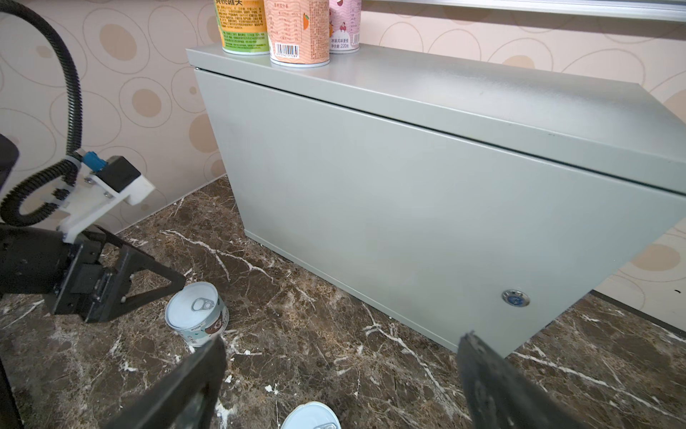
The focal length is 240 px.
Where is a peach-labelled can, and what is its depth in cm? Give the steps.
Pixel: (296, 18)
Edge pixels: (268, 33), (329, 33)
Span in pixels = 329 - 268 = 61 px
Real span ≈ 6.8 cm
Distance = focal length * real span / span in pixels = 240 * 6.8 / 61 = 26.8 cm
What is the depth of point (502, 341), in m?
0.33
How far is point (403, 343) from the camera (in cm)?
40.7
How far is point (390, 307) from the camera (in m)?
0.42
